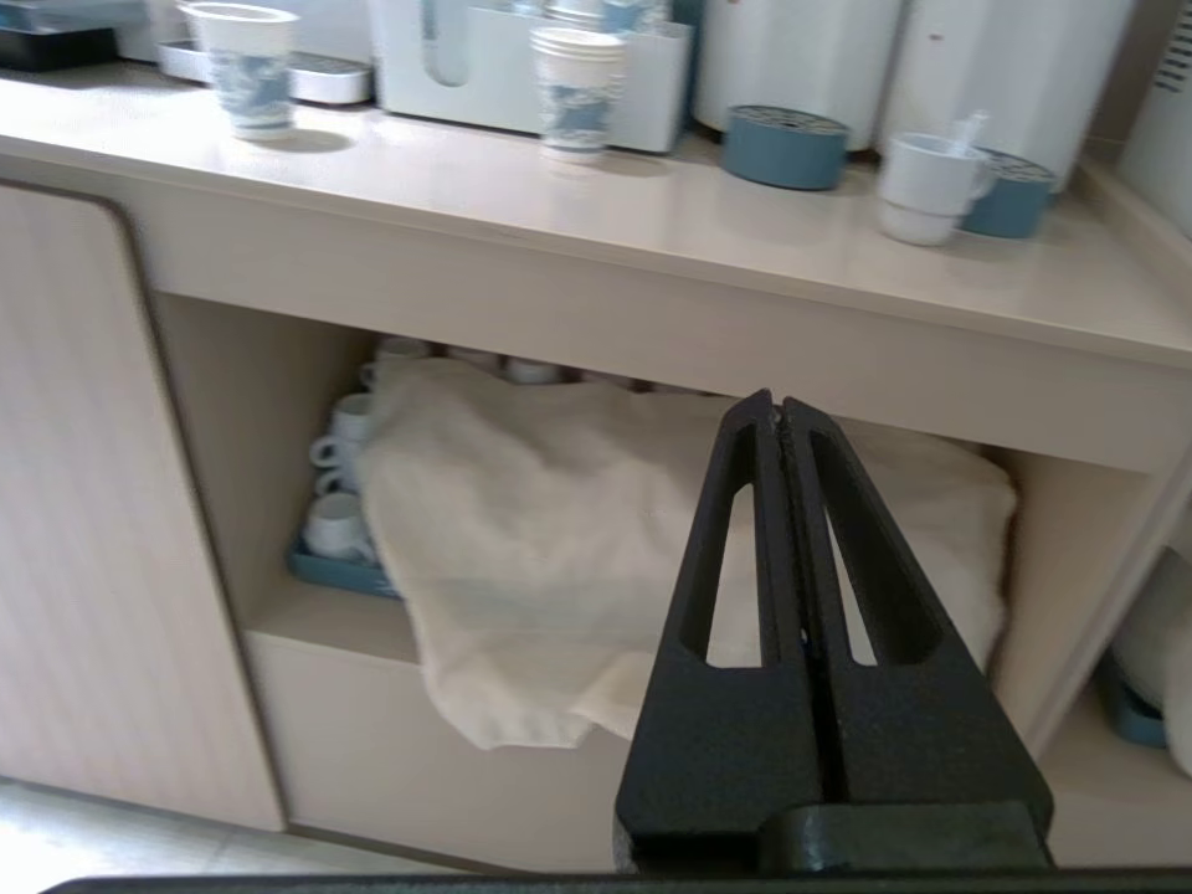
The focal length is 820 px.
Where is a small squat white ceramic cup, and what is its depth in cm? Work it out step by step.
Pixel: (935, 178)
Edge pixels: (881, 176), (971, 204)
Size in the image = √((971 − 881)² + (204 − 176)²) = 94 px
Actual size ≈ 7.4 cm
Depth = focal length × actual size ÷ size in the image = 820 × 7.4 ÷ 94 = 64.6 cm
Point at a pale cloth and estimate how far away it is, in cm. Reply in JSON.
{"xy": [533, 479], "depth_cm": 86.7}
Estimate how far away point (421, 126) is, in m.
0.757
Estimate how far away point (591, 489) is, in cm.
85.0
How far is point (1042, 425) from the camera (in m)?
0.606
